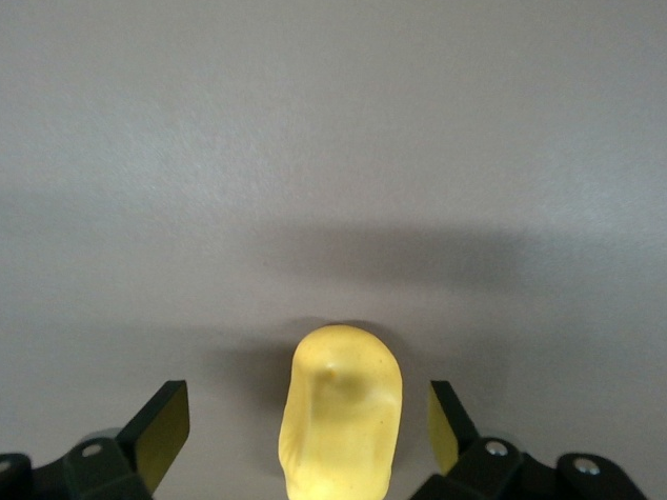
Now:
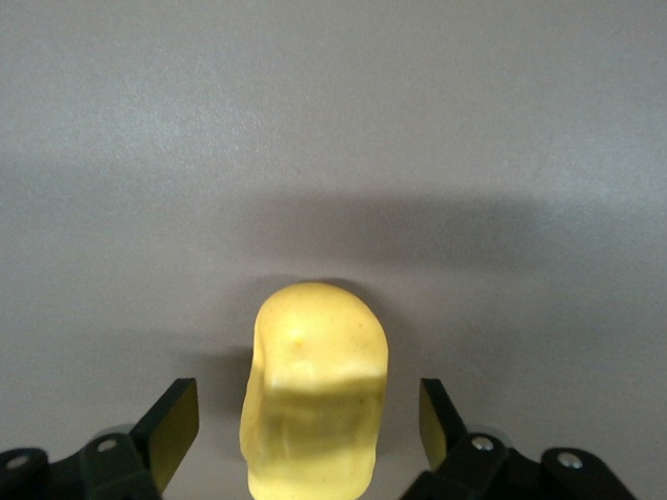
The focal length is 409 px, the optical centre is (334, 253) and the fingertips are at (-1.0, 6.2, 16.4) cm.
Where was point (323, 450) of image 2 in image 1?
[350, 462]
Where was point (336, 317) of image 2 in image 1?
[361, 354]
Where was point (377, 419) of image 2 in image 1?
[394, 437]
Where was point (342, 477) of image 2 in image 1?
[366, 485]
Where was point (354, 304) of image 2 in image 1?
[374, 344]
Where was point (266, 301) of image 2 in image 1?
[304, 339]
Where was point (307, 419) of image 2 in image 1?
[337, 437]
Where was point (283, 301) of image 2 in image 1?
[319, 340]
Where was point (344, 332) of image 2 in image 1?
[368, 366]
